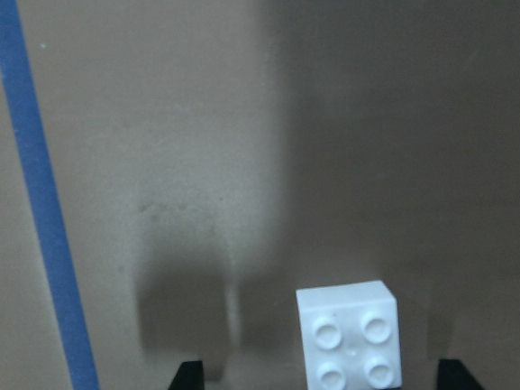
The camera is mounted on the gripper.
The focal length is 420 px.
my fingertips and the block near x=349, y=320: how far apart? Use a full sentence.
The distance separating the block near x=349, y=320 from the fingertips is 30 mm.

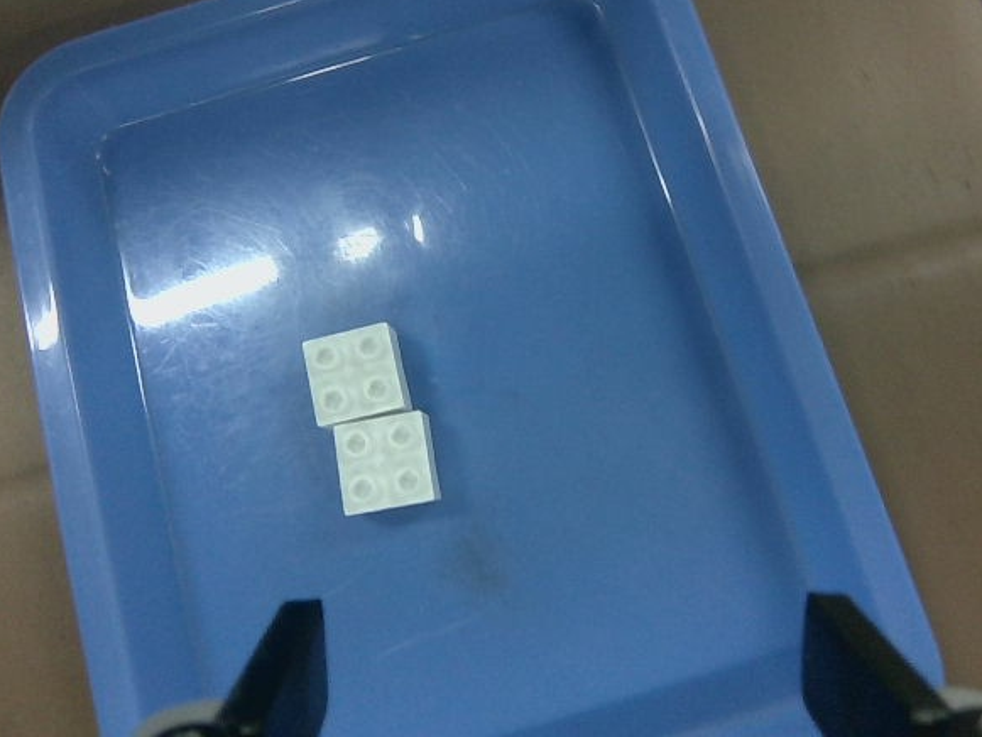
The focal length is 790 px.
my fingertips and the tray near x=462, y=136: how far apart? Use a full sentence.
The distance separating the tray near x=462, y=136 from the fingertips is 210 mm.

